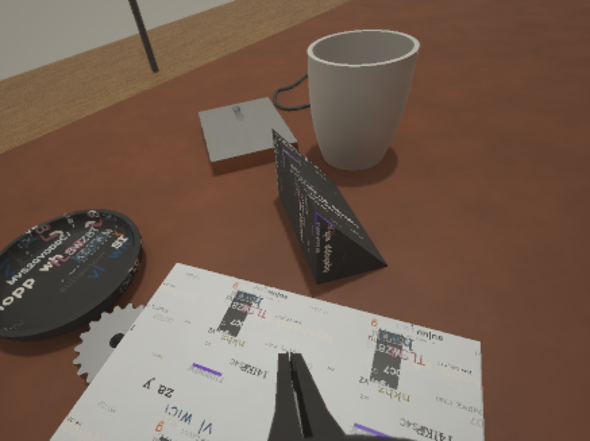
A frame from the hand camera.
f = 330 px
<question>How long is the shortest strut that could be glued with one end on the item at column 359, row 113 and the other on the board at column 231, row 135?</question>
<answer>Approx. 0.8 inches</answer>
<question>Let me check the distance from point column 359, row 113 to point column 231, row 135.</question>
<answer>Approx. 6.0 inches</answer>
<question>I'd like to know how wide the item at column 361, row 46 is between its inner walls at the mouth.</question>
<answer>Approx. 3.3 inches</answer>
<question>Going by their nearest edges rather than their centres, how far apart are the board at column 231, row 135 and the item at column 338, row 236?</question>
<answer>Approx. 2.3 inches</answer>
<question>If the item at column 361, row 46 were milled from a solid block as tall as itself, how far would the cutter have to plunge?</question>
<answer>Approx. 3.9 inches</answer>
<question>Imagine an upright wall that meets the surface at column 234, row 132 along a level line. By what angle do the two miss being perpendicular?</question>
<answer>Approx. 0 deg</answer>
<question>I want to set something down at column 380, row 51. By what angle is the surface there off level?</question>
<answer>Approx. 89 deg</answer>
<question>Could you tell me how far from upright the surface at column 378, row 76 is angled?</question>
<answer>Approx. 0 deg</answer>
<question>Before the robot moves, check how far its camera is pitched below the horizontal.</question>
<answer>Approx. 43 deg</answer>
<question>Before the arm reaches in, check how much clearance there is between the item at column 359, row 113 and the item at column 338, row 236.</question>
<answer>Approx. 0.9 inches</answer>
